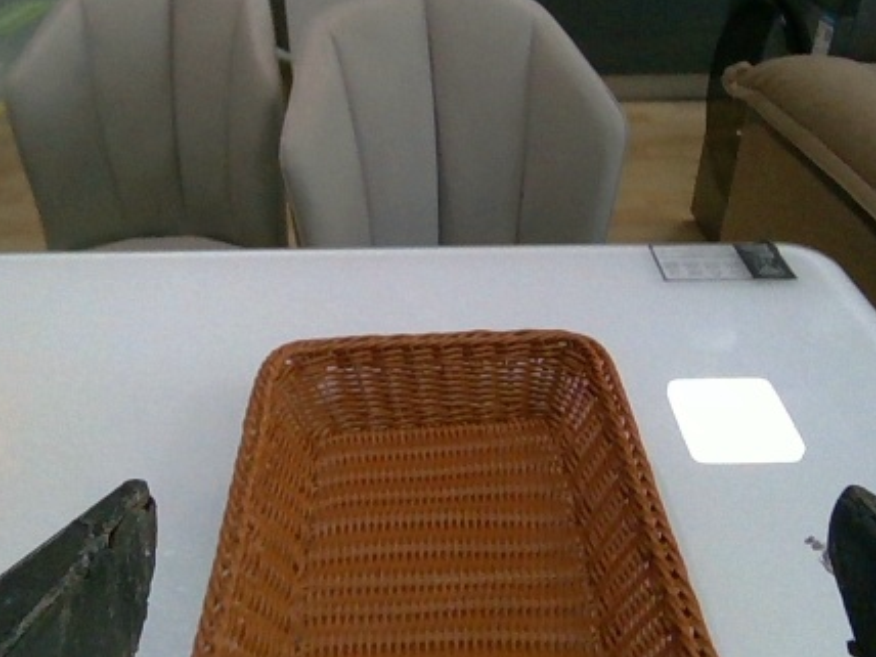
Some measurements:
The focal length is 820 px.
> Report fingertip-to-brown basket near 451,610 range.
It's 390mm.
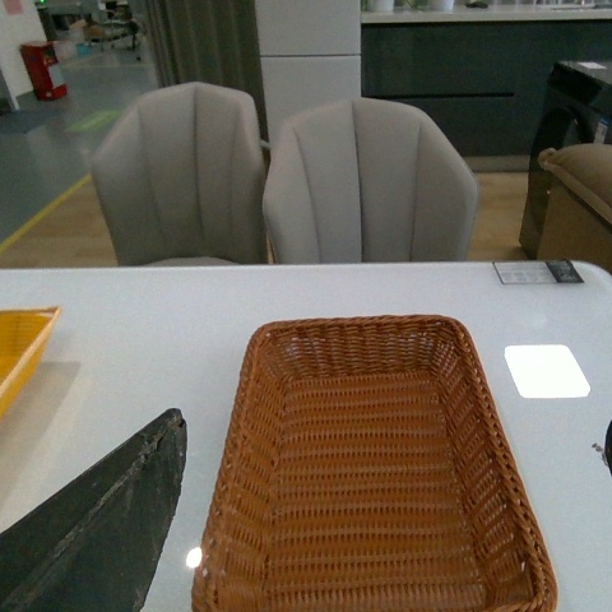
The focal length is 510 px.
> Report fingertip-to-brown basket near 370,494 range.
It's 388mm.
